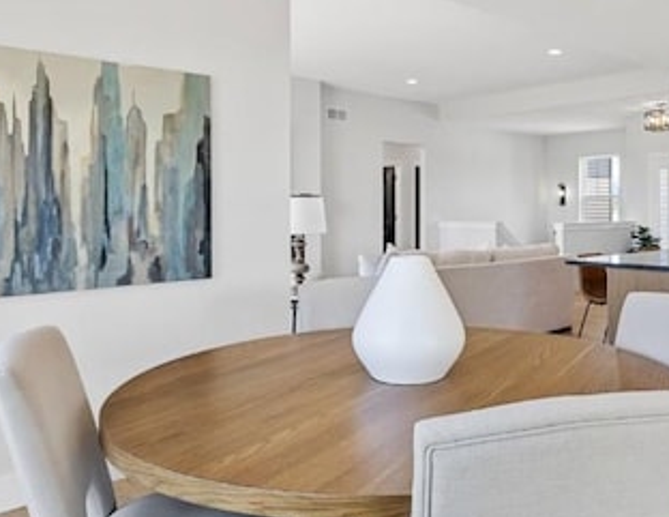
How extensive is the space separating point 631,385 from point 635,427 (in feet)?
2.16

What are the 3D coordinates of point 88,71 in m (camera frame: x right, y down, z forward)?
(-0.99, -0.76, 2.69)

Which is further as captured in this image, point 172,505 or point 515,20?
point 515,20

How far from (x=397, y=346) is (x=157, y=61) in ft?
6.22

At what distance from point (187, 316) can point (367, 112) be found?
20.3 feet

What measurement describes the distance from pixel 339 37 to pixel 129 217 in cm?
354

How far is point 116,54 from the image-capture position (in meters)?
2.78

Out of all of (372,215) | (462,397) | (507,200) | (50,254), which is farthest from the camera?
(507,200)

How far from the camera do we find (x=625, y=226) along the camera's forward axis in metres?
8.68

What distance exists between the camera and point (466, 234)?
31.3ft

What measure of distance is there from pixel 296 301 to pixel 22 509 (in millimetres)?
2118

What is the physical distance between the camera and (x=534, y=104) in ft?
27.4

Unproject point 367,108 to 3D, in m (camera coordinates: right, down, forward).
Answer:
(0.45, -2.00, 8.73)

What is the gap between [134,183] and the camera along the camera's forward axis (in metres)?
2.84

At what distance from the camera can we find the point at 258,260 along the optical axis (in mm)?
3283

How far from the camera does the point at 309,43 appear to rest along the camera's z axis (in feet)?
19.7

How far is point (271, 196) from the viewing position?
3.31 meters

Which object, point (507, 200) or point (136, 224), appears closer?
point (136, 224)

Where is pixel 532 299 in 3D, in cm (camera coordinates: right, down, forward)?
(172, 34, 580)

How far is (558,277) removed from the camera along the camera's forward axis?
605cm

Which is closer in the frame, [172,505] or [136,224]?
[172,505]

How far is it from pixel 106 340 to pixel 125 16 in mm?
1363

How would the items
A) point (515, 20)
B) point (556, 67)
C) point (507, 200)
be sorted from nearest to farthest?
point (515, 20) → point (556, 67) → point (507, 200)
